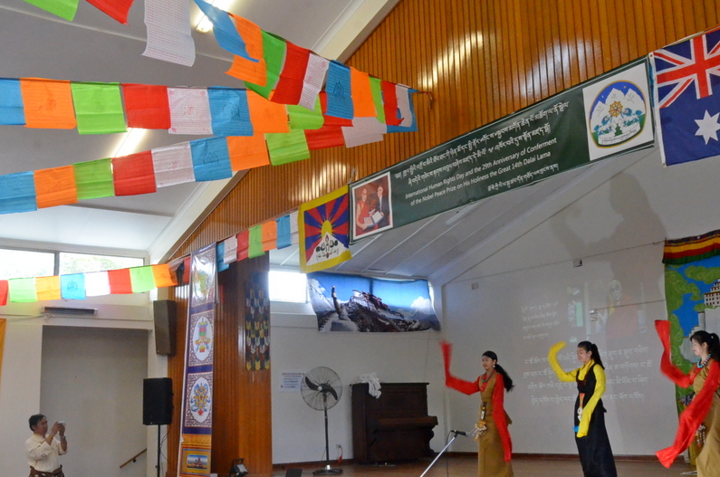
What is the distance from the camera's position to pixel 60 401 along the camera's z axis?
1107cm

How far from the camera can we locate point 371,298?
502 inches

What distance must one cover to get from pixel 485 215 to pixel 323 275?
9.28 feet

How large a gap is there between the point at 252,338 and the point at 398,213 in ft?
11.7

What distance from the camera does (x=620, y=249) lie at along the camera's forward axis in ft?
35.5

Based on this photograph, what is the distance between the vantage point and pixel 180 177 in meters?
6.53

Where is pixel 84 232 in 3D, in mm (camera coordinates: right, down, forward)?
(-4044, -87, 11072)

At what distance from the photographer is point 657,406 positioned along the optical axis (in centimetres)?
1009

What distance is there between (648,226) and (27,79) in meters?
8.45

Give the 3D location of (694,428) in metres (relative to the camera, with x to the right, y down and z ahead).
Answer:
(2.61, 1.49, 5.75)

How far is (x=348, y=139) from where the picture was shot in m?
6.77

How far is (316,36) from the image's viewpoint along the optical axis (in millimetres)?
8705

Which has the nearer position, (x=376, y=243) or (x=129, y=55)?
(x=129, y=55)

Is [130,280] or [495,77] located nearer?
[495,77]

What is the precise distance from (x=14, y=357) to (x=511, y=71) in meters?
7.97

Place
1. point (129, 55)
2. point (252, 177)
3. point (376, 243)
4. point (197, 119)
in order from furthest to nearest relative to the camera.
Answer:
1. point (376, 243)
2. point (252, 177)
3. point (129, 55)
4. point (197, 119)

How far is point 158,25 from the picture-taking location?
13.3ft

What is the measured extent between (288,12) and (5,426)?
676cm

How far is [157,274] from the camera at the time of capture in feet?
33.4

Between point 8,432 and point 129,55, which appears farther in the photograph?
point 8,432

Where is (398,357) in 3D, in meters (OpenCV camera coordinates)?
(0.67, 2.08, 13.02)

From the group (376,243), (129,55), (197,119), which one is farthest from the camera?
(376,243)

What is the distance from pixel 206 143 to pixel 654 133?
145 inches
